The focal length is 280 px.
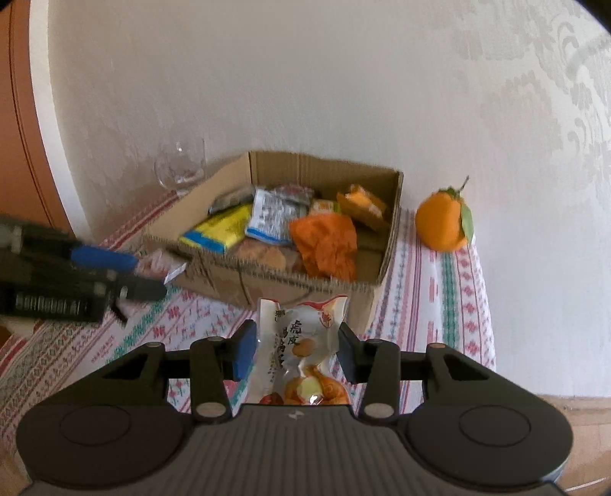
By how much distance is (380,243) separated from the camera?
13.44 inches

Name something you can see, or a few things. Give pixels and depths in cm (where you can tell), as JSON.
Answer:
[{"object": "leaf", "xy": [467, 223], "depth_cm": 32.0}, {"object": "orange wrapper", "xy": [326, 242], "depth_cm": 30.5}, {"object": "cardboard box", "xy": [267, 278], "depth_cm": 24.0}, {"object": "patterned tablecloth", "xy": [439, 290], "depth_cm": 30.8}, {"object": "yellow packet", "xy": [219, 227], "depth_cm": 35.1}, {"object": "clear wine glass", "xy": [181, 169]}]

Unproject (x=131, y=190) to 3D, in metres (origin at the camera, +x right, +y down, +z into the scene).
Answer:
(-0.435, -0.190, 0.650)

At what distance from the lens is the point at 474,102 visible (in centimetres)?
29.4

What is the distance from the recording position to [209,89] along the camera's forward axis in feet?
1.381

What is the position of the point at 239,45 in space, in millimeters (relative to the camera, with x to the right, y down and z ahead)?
(-89, -350, 355)

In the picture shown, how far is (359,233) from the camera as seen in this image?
357 mm

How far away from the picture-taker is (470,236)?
1.062ft

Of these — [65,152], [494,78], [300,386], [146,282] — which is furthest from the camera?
[65,152]

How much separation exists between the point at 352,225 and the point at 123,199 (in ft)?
2.188

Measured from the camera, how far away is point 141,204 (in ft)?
2.187

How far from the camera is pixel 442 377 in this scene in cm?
6.7

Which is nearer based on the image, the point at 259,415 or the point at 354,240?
the point at 259,415

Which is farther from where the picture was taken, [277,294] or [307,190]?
[307,190]

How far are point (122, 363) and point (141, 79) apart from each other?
614mm

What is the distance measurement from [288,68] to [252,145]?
154 mm

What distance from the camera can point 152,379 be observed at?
0.214 ft

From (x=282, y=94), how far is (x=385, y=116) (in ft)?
0.531
